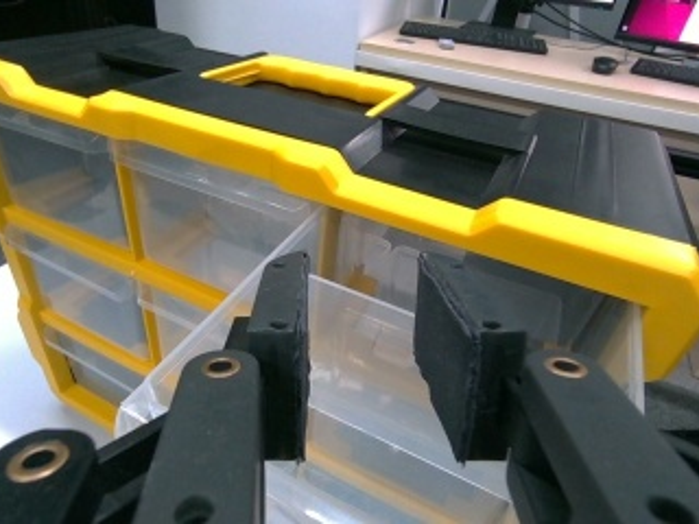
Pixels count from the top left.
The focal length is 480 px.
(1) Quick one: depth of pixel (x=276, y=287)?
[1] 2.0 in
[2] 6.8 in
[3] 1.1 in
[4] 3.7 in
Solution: [4] 3.7 in
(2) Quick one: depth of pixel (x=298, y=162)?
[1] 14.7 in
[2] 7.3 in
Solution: [2] 7.3 in
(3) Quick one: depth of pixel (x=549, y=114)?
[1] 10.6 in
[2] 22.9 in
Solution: [1] 10.6 in
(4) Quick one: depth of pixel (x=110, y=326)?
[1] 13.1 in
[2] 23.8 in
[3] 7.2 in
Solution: [1] 13.1 in
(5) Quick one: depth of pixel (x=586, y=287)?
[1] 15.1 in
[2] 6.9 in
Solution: [2] 6.9 in
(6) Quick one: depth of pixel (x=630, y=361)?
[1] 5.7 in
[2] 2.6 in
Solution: [1] 5.7 in
